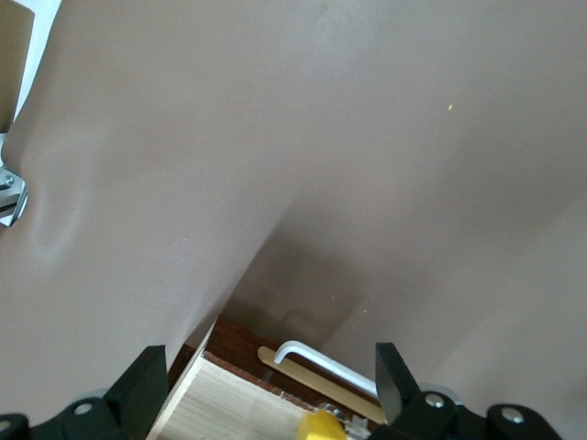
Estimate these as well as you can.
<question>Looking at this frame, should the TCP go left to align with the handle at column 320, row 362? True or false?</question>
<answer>false</answer>
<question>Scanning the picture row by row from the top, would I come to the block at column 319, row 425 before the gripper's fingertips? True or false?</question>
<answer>false</answer>
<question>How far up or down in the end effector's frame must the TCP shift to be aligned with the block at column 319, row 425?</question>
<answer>down by 21.5 centimetres</answer>
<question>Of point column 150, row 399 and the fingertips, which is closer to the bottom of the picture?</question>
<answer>point column 150, row 399</answer>
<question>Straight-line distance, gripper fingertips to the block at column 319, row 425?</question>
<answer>roughly 32.2 centimetres</answer>
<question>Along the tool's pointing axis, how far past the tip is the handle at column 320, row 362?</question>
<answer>roughly 22.9 centimetres</answer>
